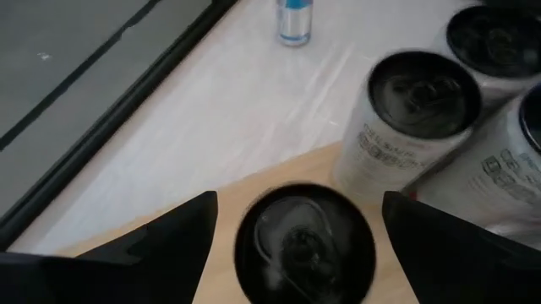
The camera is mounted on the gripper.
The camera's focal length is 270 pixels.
In the left-right direction, the white printed can at (485, 189) is displaced from the claw by 10.8 centimetres right.
To center the dark lid at (493, 33) on the tool axis, the gripper moves 10.9 centimetres right and 6.7 centimetres up.
In the gripper's forward direction, the gap from the tips to the white printed can at (485, 189) measures 3.8 centimetres.
From the viewpoint of this photo, the dark lid at (493, 33) is 14.7 centimetres away.
